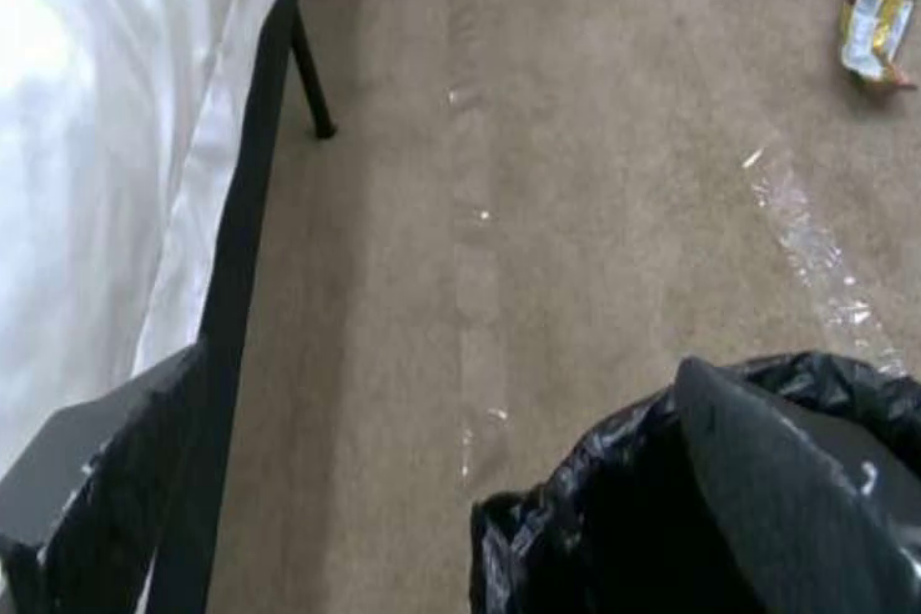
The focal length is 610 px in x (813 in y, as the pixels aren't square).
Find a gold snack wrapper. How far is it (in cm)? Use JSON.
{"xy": [879, 6], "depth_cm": 75.8}
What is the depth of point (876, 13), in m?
0.754
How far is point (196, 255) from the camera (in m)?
0.345
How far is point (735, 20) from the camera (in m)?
0.830
